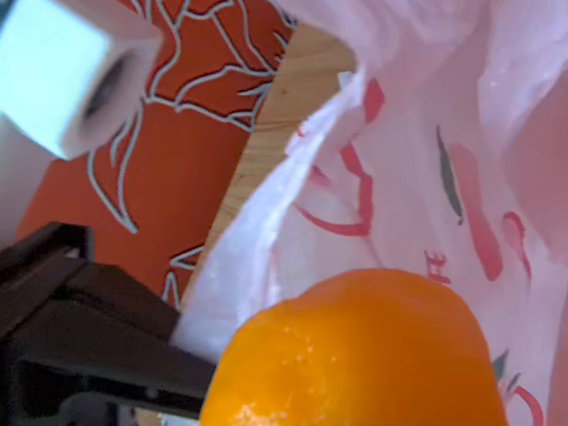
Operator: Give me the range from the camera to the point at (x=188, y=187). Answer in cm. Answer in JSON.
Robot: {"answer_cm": 82.0}
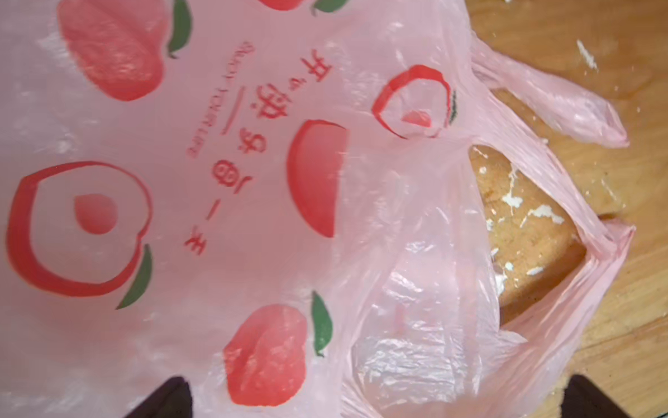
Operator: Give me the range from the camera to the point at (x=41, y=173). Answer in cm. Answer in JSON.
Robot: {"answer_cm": 20.2}
